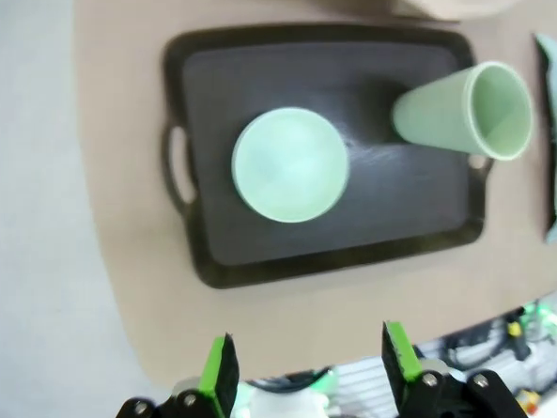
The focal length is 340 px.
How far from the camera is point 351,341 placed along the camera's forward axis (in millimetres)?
484

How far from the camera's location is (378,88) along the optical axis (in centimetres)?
40.8

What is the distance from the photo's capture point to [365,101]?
40.8 centimetres

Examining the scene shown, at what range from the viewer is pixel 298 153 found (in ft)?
1.188

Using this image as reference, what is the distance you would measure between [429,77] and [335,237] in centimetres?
26.3

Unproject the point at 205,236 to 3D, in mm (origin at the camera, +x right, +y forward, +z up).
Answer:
(-85, 388, -31)

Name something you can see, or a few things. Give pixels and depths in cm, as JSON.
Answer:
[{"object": "bowl", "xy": [290, 163], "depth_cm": 36.2}]

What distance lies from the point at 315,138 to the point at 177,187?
0.525 feet

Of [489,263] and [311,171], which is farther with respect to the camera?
[489,263]

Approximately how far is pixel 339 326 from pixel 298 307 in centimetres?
7.8

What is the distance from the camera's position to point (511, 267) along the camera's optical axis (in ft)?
1.834

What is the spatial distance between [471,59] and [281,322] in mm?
489

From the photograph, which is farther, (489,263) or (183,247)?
(489,263)

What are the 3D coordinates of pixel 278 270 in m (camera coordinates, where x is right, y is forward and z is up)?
(0.000, 0.419, -0.076)

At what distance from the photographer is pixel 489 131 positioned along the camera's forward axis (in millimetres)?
293

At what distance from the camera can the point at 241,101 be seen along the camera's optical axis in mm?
369

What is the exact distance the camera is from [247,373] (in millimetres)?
446
